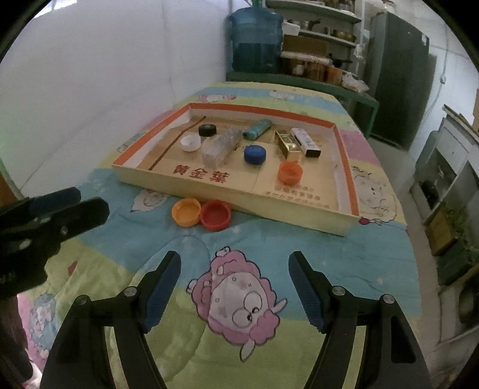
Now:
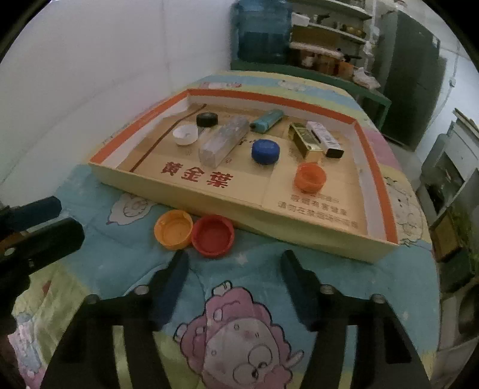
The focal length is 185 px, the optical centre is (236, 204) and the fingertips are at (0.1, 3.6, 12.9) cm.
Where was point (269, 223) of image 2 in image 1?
[257, 205]
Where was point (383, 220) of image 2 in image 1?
[350, 201]
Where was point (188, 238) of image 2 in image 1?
[197, 217]
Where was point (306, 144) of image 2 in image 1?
[287, 147]
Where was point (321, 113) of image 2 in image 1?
[305, 120]
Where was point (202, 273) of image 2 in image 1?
[208, 241]
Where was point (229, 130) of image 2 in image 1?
[226, 138]
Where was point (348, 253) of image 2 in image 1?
[321, 227]
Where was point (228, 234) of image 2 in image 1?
[226, 213]
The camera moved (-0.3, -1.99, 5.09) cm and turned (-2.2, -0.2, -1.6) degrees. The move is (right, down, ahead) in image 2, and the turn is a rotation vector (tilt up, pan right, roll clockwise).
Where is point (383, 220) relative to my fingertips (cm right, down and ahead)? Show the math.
In image 1: (350, 201)
Lens distortion: too large to triangulate
Depth by eye: about 12.1 cm
Right of the camera: about 12.7 cm
Down from the camera: about 1.4 cm
Offset = (right, down, depth) - fingertips = (12.7, 1.4, 12.1) - (0.1, 3.6, 12.9) = (12.6, -2.2, -0.8) cm
Between the fingers? no
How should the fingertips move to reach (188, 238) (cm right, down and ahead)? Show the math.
In image 1: (197, 217)
Lens distortion: small
With the camera's turn undone = (197, 217) rotated by (2.2, 0.2, 1.6) degrees = (197, 209)
Shift in y = 209 - 238 = -29 px
Pixels from centre = 209 - 204 = 5 px
Depth = (focal length * move down - pixels from centre * move ahead) / shift = (185 * (-1.99) - 5 * 5.09) / (-29) = (-368.15 - 25.45) / (-29) = -393.6 / (-29) = 13.6 cm
Right of the camera = (x - centre x) * depth / focal length = (188 - 236) * 13.6 / 185 = -3.5 cm
Down from the camera = (y - centre y) * depth / focal length = (238 - 204) * 13.6 / 185 = 2.5 cm
Offset = (right, down, depth) - fingertips = (-3.5, 2.5, 13.6) - (0.1, 3.6, 12.9) = (-3.6, -1.1, 0.7) cm
Between the fingers? maybe
